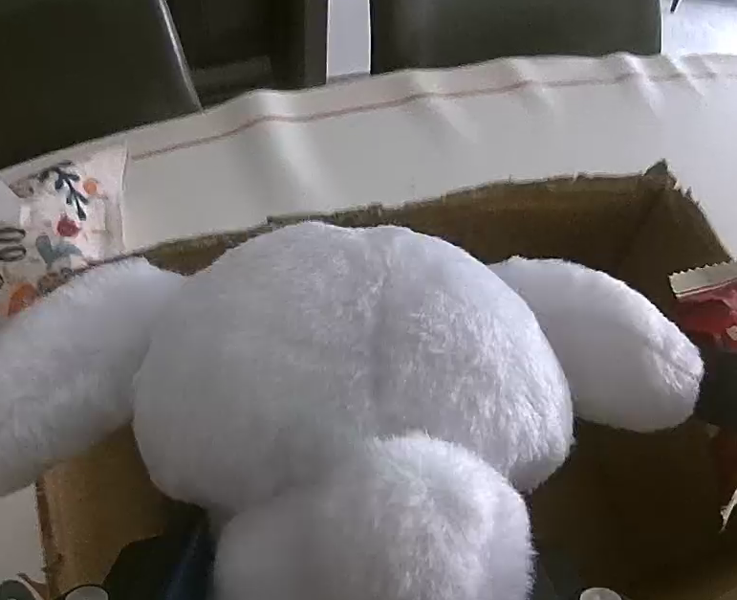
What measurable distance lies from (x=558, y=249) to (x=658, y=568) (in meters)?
0.162

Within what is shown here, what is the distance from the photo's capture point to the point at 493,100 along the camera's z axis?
0.454 meters

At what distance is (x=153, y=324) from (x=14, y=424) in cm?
3.0

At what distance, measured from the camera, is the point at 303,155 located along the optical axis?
15.82 inches

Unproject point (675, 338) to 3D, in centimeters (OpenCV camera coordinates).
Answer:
(6.4, 0.7, 11.0)

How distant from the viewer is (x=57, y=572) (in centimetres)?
11.7

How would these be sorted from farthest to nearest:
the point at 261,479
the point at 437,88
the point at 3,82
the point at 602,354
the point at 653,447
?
1. the point at 437,88
2. the point at 3,82
3. the point at 653,447
4. the point at 602,354
5. the point at 261,479

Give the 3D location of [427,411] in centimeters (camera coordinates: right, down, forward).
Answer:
(0.9, 1.6, 8.4)

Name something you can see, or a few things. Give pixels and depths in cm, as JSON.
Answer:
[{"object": "open cardboard box", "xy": [654, 212], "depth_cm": 21.4}, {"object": "white plush rabbit", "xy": [349, 399], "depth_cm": 8.3}]

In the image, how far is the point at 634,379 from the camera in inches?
4.25

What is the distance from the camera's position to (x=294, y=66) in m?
1.452

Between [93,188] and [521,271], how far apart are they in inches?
11.33

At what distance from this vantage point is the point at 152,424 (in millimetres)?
87

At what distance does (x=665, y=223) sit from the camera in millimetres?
212

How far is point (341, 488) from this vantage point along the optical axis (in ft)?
0.249

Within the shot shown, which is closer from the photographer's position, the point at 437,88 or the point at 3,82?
the point at 3,82

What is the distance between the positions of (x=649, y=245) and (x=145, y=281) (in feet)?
0.664

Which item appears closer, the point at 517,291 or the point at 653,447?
the point at 517,291
